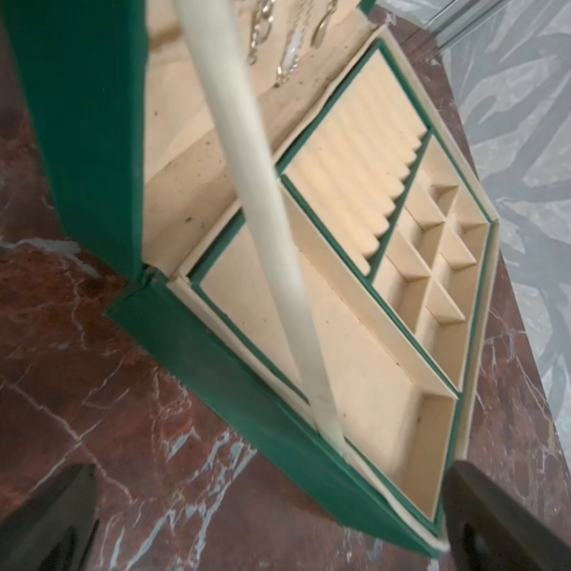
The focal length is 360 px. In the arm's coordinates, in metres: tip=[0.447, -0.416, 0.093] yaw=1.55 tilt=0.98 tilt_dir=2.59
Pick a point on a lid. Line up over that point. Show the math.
Lid: pixel (91, 157)
Spot straight below the gripper: (157, 454)
Gap right in the image ≈ -0.055 m
Gap up in the image ≈ 0.065 m
Image right, in the arm's axes = (cos(yaw), sin(yaw)) = (cos(1.55), sin(1.55)) = (0.021, 1.000)
Image up, in the arm's axes = (-sin(yaw), cos(yaw)) = (-1.000, 0.021)
Move = gap right × image right + gap up × image up = -0.055 × (0.021, 1.000) + 0.065 × (-1.000, 0.021) = (-0.066, -0.054) m
Goal = tip + move = (0.447, -0.416) + (-0.066, -0.054) = (0.381, -0.470) m
Length of the move = √((-0.066)² + (-0.054)²) = 0.085 m
Lined up before moving (within 0.02 m)? 0.085 ≥ 0.02, so no
